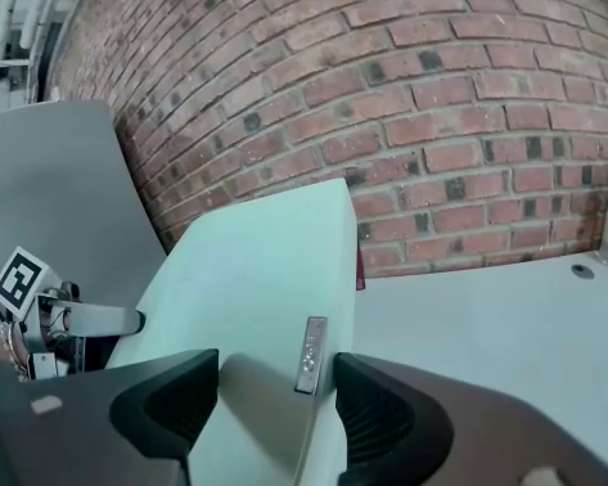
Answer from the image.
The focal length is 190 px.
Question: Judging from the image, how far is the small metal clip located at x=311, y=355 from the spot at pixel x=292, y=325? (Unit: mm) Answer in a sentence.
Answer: The 3D distance between the small metal clip located at x=311, y=355 and the spot at pixel x=292, y=325 comes to 18 millimeters.

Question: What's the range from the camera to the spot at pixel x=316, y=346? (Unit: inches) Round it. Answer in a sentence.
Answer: Seen from the camera, the spot at pixel x=316, y=346 lies at a depth of 3 inches.

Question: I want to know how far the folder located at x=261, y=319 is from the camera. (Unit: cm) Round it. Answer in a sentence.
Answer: The z-distance from the camera to the folder located at x=261, y=319 is 10 centimeters.

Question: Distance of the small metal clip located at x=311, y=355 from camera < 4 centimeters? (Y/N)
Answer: N

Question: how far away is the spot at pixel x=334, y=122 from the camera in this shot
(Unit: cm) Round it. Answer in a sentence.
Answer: In this image, the depth of the spot at pixel x=334, y=122 is roughly 33 centimeters.

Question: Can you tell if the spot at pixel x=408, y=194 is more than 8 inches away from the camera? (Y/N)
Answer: Y

